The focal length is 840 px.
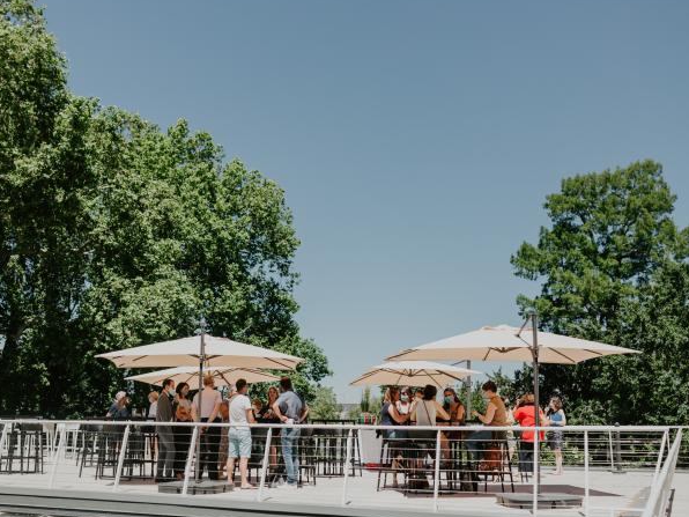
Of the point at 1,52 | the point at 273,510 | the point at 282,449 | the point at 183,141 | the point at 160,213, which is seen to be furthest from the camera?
the point at 183,141

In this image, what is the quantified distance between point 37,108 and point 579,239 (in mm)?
27646

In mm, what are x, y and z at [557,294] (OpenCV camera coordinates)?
(11022, 1853, 43570)

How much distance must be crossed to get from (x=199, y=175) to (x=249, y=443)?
1124 inches

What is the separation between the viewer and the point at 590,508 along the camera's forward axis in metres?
10.8

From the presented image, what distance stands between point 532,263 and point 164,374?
93.6 feet

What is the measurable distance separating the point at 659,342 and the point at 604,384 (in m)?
3.58

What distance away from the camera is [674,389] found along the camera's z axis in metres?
32.6

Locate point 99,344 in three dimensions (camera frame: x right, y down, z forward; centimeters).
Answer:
(-987, 345, 3400)

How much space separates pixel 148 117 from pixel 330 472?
3062 centimetres

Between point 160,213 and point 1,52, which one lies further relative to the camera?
point 160,213

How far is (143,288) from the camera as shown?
108 feet

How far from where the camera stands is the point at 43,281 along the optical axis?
35259 mm

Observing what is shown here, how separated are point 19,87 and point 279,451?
57.1 feet

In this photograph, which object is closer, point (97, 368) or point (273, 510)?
point (273, 510)

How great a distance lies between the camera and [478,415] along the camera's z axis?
1627cm

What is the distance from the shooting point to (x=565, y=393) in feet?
140

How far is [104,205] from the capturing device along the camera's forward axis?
107ft

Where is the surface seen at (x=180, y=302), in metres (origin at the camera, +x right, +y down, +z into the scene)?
(-6.53, 1.75, 33.61)

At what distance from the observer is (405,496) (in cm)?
1287

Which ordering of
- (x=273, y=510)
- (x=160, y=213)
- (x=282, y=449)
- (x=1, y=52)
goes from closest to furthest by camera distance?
1. (x=273, y=510)
2. (x=282, y=449)
3. (x=1, y=52)
4. (x=160, y=213)

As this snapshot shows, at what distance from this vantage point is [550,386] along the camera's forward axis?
43.0m

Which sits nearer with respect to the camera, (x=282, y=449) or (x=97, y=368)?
(x=282, y=449)
